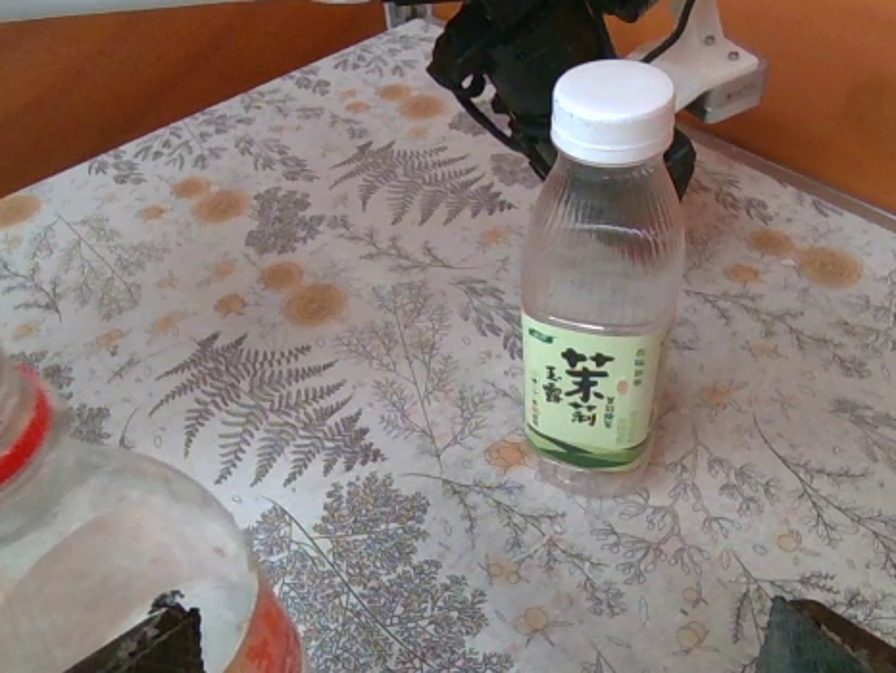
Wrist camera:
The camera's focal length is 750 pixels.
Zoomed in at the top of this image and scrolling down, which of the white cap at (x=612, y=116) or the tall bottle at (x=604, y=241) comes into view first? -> the white cap
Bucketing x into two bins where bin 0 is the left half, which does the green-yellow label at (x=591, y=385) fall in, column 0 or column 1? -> column 1
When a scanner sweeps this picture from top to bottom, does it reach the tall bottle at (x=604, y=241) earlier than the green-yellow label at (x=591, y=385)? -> yes
